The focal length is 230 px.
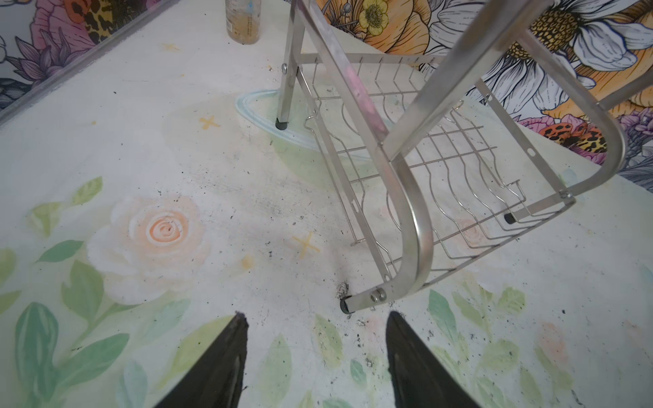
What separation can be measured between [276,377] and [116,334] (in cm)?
12.9

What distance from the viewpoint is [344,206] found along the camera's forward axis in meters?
0.284

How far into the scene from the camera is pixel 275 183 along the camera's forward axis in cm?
27.2

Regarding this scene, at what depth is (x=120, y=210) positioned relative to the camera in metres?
0.215

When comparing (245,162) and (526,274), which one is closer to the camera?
(245,162)

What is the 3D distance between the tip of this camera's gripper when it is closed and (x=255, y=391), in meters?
0.140

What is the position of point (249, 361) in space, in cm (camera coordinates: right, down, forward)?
(-5.8, 12.9, 19.1)

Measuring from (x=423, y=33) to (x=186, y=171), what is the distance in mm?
479

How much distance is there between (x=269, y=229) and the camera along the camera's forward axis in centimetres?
24.6

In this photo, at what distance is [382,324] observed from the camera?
235 millimetres

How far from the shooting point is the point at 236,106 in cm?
30.8

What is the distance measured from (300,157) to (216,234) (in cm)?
13.5

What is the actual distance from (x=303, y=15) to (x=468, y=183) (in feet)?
1.106

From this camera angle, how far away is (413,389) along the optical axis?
76mm

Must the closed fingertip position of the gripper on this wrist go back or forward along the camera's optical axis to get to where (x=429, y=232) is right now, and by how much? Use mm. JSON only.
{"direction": "forward", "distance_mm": 24}

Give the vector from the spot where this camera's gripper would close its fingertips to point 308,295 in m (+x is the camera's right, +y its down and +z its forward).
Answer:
(-0.011, 0.041, 0.133)

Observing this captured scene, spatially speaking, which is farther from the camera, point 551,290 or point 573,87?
point 551,290

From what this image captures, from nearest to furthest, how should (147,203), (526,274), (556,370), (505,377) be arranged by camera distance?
1. (147,203)
2. (505,377)
3. (556,370)
4. (526,274)

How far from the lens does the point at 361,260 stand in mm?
259

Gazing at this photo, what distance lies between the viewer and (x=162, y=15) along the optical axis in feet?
1.137

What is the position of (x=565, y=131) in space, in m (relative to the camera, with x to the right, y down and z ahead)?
(0.554, -0.139, 0.514)

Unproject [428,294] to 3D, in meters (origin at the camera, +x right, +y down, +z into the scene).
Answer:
(0.126, 0.106, 0.265)

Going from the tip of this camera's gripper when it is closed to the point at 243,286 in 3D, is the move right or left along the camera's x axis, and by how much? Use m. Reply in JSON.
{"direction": "left", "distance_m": 0.071}

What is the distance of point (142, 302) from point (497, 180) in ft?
1.618

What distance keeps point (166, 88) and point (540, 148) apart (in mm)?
708

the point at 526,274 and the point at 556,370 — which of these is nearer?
the point at 556,370

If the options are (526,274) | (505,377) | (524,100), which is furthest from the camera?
(524,100)
